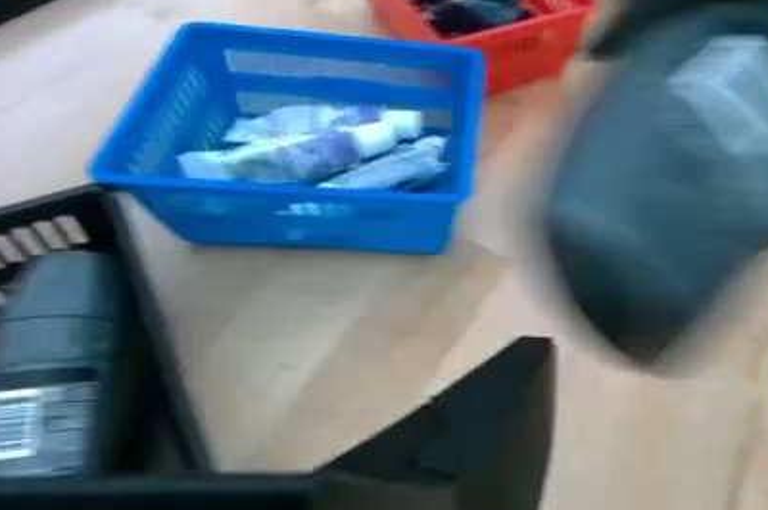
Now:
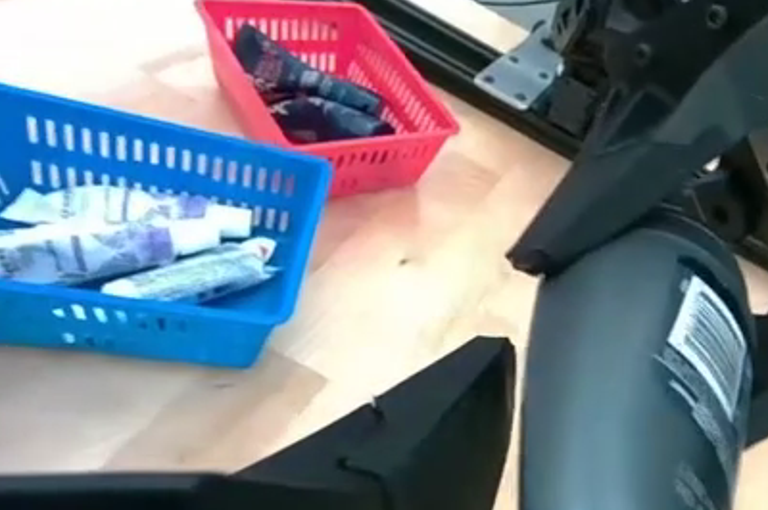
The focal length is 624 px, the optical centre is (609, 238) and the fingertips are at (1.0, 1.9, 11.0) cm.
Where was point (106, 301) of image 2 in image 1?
[316, 194]
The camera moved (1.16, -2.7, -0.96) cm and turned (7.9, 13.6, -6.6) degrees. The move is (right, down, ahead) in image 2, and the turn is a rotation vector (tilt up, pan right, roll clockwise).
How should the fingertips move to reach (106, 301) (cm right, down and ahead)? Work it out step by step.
Match in image 1: (316, 194)
Lens distortion: small
Without the rotation = (316, 194) rotated by (-7.9, -13.6, 6.6) degrees = (114, 232)
Shift in y = 232 - 301 = -69 px
Pixels from centre = 232 - 238 = -6 px
Depth = (focal length * move down - pixels from centre * move ahead) / shift = (624 * (-2.7) - (-6) * (-0.96)) / (-69) = (-1684.8 - 5.76) / (-69) = -1690.56 / (-69) = 24.5 cm
Right of the camera ≈ -20.0 cm
Down from the camera ≈ 2.5 cm
Offset = (right, down, depth) - fingertips = (-20.0, 2.5, 24.5) - (1.0, 1.9, 11.0) = (-21.0, 0.6, 13.5) cm
Would closing now pinch that exact spot? no
